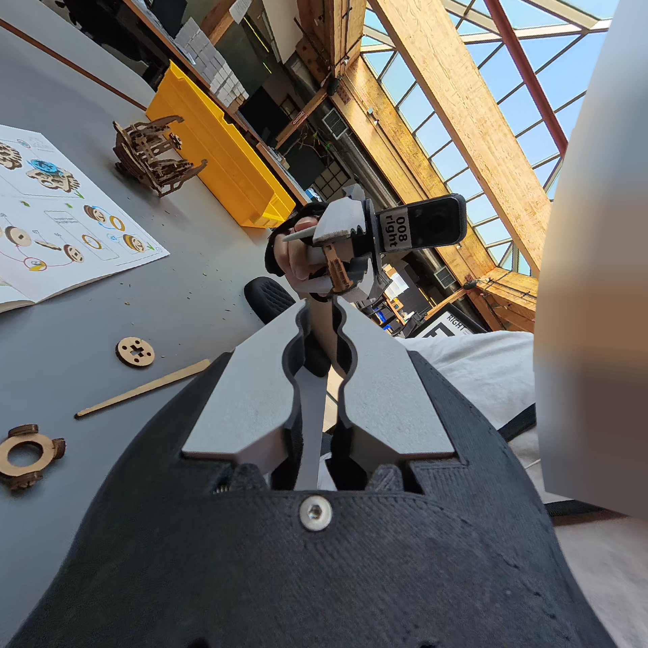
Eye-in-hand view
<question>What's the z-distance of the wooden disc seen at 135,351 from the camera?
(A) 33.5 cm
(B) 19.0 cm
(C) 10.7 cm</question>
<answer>(B) 19.0 cm</answer>
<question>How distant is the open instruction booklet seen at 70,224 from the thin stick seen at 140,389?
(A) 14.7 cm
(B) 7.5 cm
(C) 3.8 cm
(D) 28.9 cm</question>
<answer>(A) 14.7 cm</answer>
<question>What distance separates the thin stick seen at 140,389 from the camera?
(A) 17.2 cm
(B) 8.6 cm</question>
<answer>(A) 17.2 cm</answer>
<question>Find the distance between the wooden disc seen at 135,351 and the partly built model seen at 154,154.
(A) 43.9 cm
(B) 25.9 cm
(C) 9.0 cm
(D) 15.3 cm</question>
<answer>(B) 25.9 cm</answer>
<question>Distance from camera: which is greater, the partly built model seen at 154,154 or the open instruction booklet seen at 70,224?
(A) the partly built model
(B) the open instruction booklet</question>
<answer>(A) the partly built model</answer>
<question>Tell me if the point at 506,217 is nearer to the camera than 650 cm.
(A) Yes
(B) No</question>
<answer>(A) Yes</answer>
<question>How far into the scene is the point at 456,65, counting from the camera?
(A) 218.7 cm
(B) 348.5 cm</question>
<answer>(B) 348.5 cm</answer>
